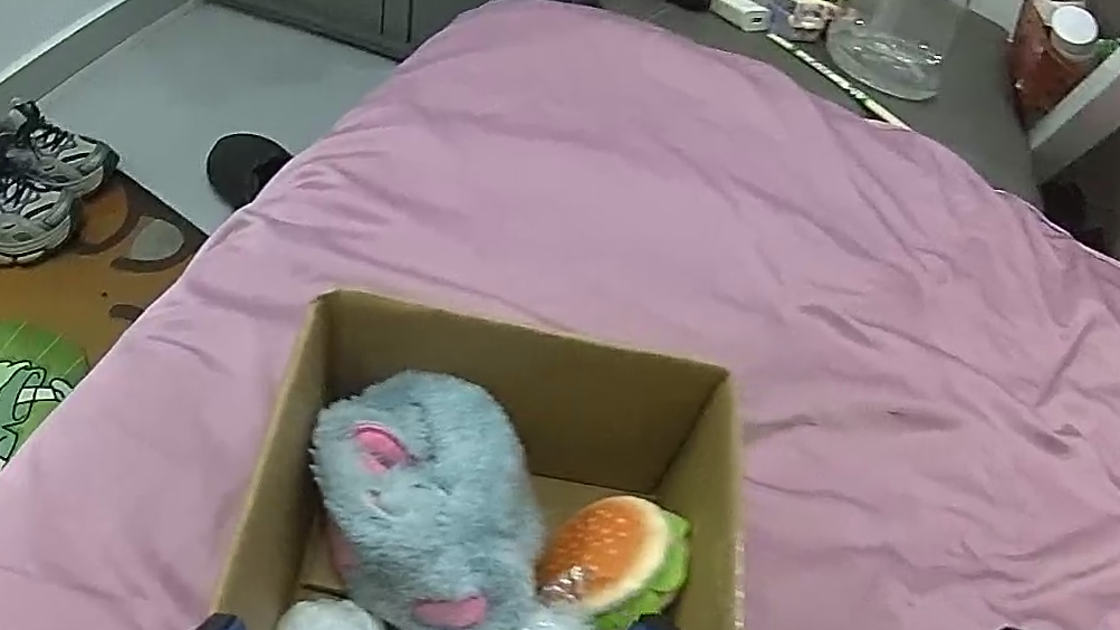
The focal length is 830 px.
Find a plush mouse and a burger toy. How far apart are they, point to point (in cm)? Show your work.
Plush mouse: at (427, 514), depth: about 27.7 cm
Burger toy: at (610, 553), depth: about 29.0 cm
Difference in the image plane: about 6.7 cm
Depth difference = 29.0 - 27.7 = 1.3 cm
Total distance = sqrt(difference in the image plane^2 + depth difference^2) = sqrt(6.7^2 + 1.3^2) = 6.8 cm
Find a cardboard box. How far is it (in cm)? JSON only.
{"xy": [705, 514], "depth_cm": 28.4}
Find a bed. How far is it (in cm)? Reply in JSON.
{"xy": [950, 313], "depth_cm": 44.0}
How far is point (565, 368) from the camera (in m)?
0.306
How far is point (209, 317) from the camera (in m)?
0.405
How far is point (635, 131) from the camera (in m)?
0.499
